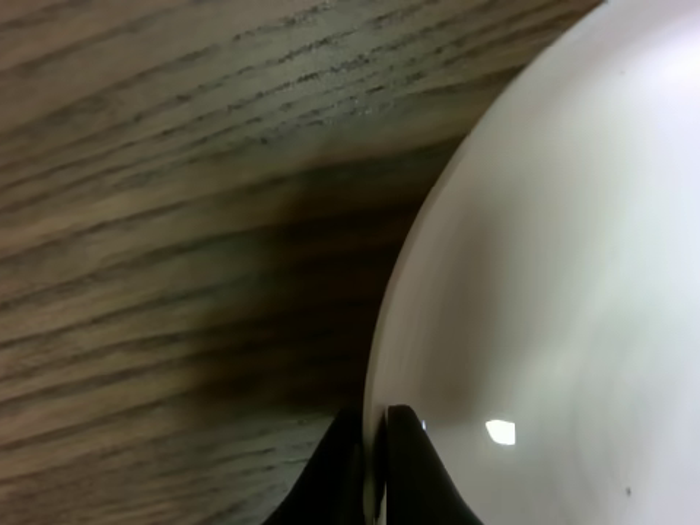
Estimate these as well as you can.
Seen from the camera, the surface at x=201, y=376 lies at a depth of 10 cm.
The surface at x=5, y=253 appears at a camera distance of 10 cm.
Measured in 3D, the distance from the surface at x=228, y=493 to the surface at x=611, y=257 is 10 cm.
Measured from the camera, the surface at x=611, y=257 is 10 cm away.
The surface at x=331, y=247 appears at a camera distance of 10 cm.
